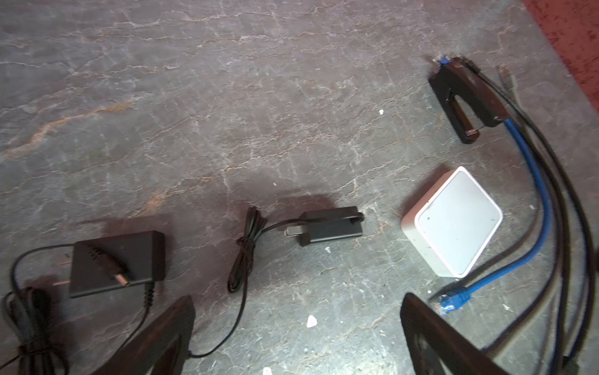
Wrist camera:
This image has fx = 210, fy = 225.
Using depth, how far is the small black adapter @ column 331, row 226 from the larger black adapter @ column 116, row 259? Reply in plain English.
From the small black adapter @ column 331, row 226 to the larger black adapter @ column 116, row 259 it is 15.9 cm.
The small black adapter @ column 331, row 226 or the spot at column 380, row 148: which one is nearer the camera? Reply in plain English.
Between the spot at column 380, row 148 and the small black adapter @ column 331, row 226, the nearer to the camera turns out to be the small black adapter @ column 331, row 226.
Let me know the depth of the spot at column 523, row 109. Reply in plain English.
From the look of it, the spot at column 523, row 109 is 34.1 cm from the camera.
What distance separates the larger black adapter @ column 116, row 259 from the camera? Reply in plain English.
Seen from the camera, the larger black adapter @ column 116, row 259 lies at a depth of 14.6 cm.
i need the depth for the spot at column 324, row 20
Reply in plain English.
The estimated depth of the spot at column 324, row 20 from the camera is 30.7 cm.
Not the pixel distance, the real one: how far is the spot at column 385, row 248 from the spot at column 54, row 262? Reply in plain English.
The vector from the spot at column 385, row 248 to the spot at column 54, row 262 has a length of 28.2 cm.
